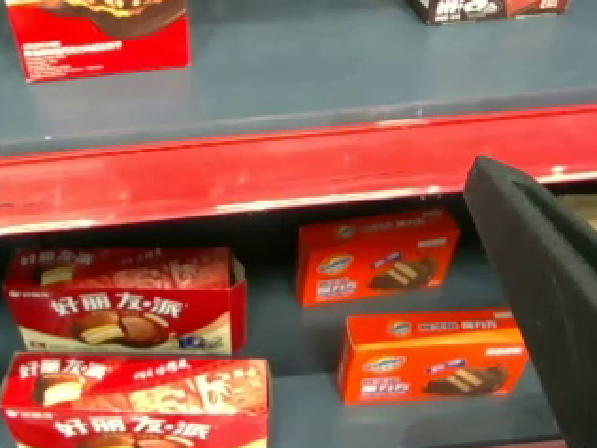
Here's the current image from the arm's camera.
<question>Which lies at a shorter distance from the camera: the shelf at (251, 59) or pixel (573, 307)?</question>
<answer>pixel (573, 307)</answer>
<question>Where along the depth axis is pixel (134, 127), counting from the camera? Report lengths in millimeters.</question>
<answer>306 mm</answer>
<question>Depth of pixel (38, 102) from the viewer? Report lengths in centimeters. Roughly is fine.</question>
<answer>32 cm</answer>
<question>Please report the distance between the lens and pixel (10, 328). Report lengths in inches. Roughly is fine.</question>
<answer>27 in</answer>
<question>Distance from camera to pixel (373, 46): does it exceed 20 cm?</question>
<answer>yes</answer>
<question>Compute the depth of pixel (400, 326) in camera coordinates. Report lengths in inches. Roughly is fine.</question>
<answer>25 in</answer>
